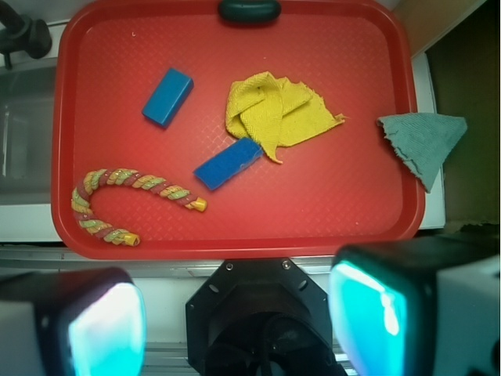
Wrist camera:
Give your best guess for how wide the blue sponge is. In centimetres, please. Format: JSON
=> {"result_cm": 2.9}
What length does the blue sponge have, in centimetres? Format: JSON
=> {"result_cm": 6.8}
longest dimension the blue block
In centimetres, please. Format: JSON
=> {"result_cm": 6.2}
how far is it the red tray near x=344, y=212 to the blue block near x=168, y=95
In centimetres, please. Format: JSON
=> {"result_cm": 23.3}
Tell me how wide the blue block is. In centimetres, please. Format: JSON
=> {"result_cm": 3.2}
the depth at the blue sponge, in centimetres? Format: JSON
=> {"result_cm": 26.9}
